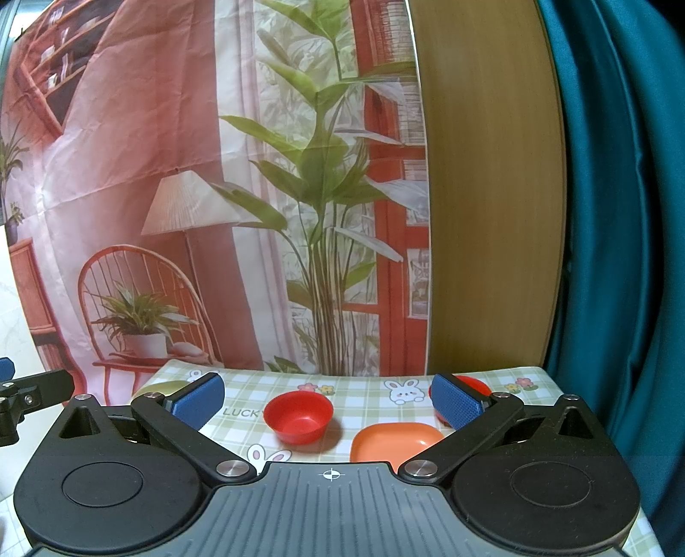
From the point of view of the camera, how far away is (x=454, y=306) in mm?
667

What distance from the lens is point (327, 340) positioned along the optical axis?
0.73 metres

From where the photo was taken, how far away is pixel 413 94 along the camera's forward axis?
50.7 cm

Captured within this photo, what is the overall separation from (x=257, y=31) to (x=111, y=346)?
0.91 m

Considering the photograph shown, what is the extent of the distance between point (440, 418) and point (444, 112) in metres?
0.59

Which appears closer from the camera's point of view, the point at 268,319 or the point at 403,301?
the point at 403,301

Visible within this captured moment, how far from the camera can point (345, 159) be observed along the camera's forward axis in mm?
567

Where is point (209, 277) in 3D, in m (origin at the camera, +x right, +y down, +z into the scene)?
(-0.264, -0.046, 0.688)

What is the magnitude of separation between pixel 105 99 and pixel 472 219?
2.918ft

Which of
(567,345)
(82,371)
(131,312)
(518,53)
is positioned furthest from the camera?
(82,371)

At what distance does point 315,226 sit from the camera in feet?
2.04

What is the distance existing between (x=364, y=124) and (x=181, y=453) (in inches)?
23.97

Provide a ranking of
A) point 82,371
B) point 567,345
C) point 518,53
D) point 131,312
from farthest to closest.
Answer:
point 82,371 > point 131,312 > point 567,345 > point 518,53

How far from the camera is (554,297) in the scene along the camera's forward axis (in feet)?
1.94

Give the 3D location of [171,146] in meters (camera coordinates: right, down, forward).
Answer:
(-0.329, -0.320, 0.566)

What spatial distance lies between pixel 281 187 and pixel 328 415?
43.2 centimetres

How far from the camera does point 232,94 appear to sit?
20.64 inches

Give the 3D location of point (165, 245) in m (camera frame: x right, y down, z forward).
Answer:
(-0.365, -0.119, 0.655)

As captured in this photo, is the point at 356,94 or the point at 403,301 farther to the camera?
the point at 403,301

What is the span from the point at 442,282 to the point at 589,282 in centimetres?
33.1

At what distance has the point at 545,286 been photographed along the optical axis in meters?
0.59

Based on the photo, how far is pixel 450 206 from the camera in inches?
23.44

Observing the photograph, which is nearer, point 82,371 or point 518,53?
point 518,53
